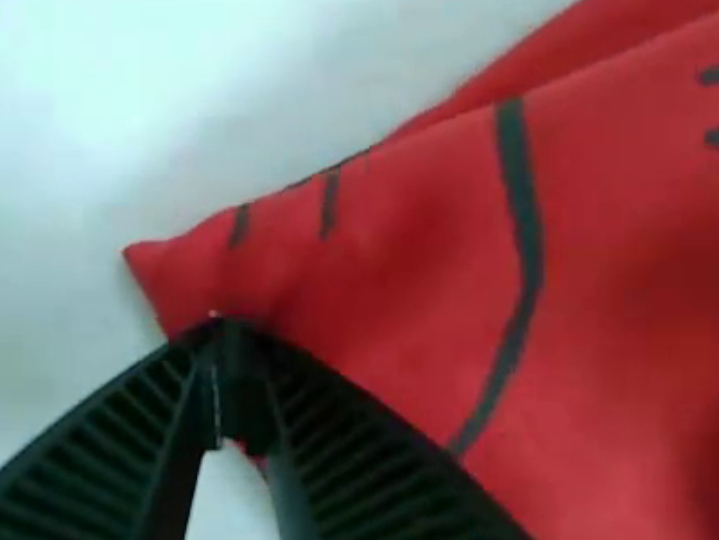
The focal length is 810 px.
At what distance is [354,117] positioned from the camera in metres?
0.130

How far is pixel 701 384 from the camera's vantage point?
0.144m

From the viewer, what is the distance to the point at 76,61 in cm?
12.3

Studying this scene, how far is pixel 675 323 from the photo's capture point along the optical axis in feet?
0.456

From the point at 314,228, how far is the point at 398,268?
0.015 metres

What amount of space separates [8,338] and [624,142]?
10.9 cm

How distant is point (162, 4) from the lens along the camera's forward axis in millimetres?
121

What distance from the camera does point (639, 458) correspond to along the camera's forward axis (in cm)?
15.0

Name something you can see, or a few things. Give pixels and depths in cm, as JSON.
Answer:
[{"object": "red shirt", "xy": [569, 286], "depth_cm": 13.5}]

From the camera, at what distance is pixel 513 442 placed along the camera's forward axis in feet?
0.480

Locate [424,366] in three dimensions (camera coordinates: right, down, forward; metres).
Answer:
(0.011, 0.016, 0.139)

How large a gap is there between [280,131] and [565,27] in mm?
46

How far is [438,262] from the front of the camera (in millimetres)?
133

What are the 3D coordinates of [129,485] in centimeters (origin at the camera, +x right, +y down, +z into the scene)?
(-2.7, 2.5, 9.3)

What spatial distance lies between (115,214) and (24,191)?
0.051ft
